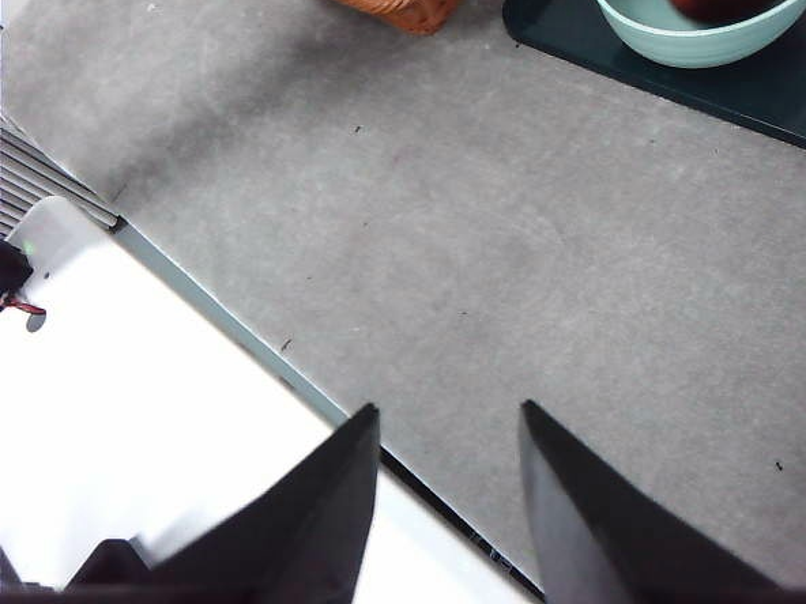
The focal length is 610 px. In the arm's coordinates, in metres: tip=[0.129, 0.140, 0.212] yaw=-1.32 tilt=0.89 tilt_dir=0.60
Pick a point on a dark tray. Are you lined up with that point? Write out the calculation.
Dark tray: at (803, 90)
Where the gripper would land if lowered straight down: (607, 510)
Gap right in the picture ≈ 0.122 m
Gap up in the picture ≈ 0.204 m
Picture right, in the arm's axes = (cos(yaw), sin(yaw)) = (cos(-1.32), sin(-1.32)) = (0.248, -0.969)
Picture up, in the arm's axes = (-sin(yaw), cos(yaw)) = (0.969, 0.248)
Move = gap right × picture right + gap up × picture up = 0.122 × (0.248, -0.969) + 0.204 × (0.969, 0.248) = (0.228, -0.068) m
Goal = tip + move = (0.129, 0.140) + (0.228, -0.068) = (0.357, 0.072) m
Distance to move = √(0.228² + (-0.068)²) = 0.238 m
Lined up (within 0.02 m)? 0.238 ≥ 0.02, so no
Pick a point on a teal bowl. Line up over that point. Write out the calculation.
Teal bowl: at (633, 2)
Where the gripper would land if lowered straight down: (607, 510)
Gap right in the picture ≈ 0.048 m
Gap up in the picture ≈ 0.275 m
Picture right, in the arm's axes = (cos(yaw), sin(yaw)) = (cos(-1.32), sin(-1.32)) = (0.248, -0.969)
Picture up, in the arm's axes = (-sin(yaw), cos(yaw)) = (0.969, 0.248)
Move = gap right × picture right + gap up × picture up = 0.048 × (0.248, -0.969) + 0.275 × (0.969, 0.248) = (0.278, 0.022) m
Goal = tip + move = (0.129, 0.140) + (0.278, 0.022) = (0.407, 0.162) m
Distance to move = √(0.278² + 0.022²) = 0.279 m
Already lined up (within 0.02 m)? 0.279 ≥ 0.02, so no
